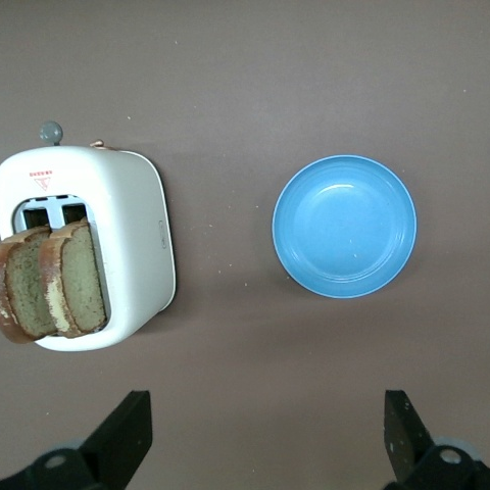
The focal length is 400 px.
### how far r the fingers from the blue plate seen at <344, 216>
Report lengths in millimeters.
418 millimetres

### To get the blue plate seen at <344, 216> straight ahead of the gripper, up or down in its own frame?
up

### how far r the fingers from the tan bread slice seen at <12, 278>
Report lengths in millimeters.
313 millimetres

